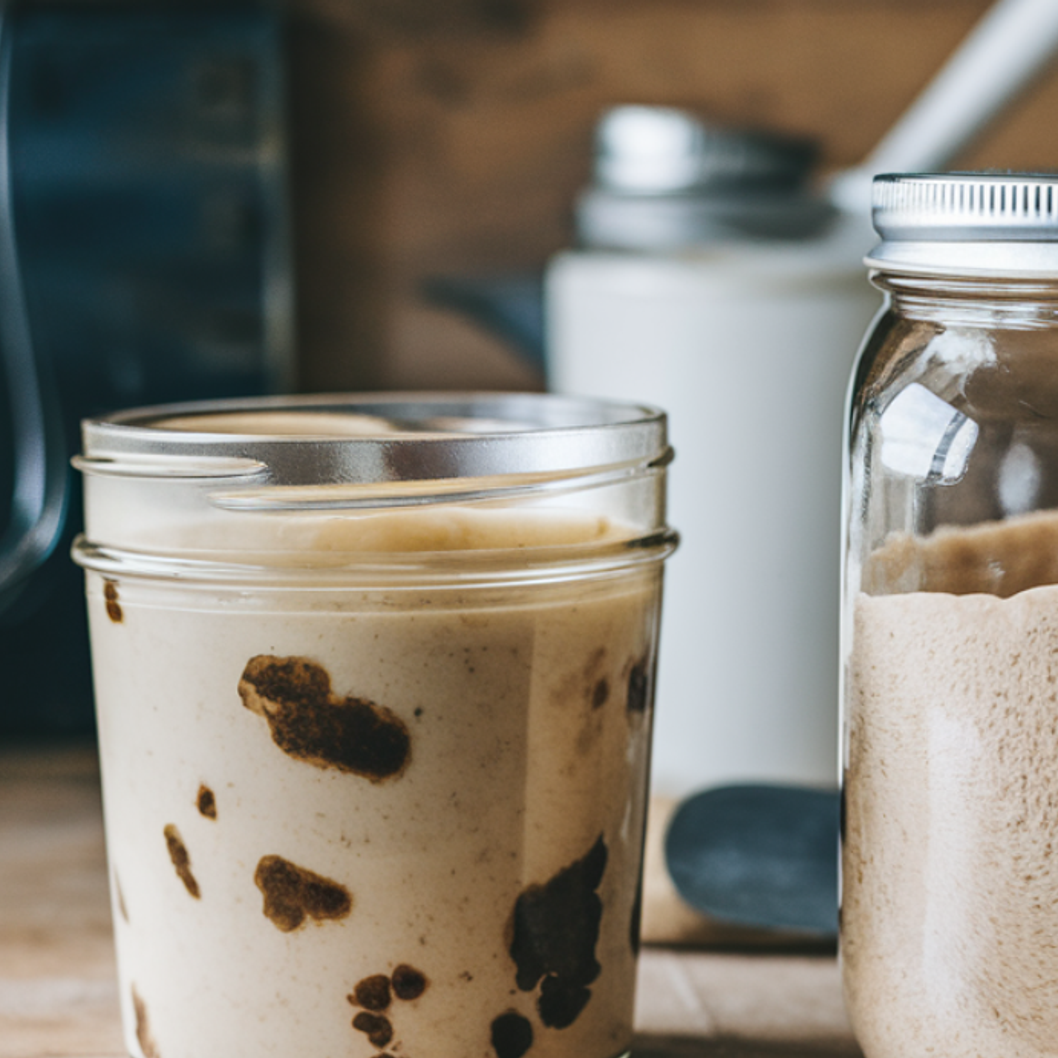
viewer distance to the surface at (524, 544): 47 centimetres
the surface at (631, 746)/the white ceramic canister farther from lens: the white ceramic canister
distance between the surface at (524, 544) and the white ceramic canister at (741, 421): 12 centimetres
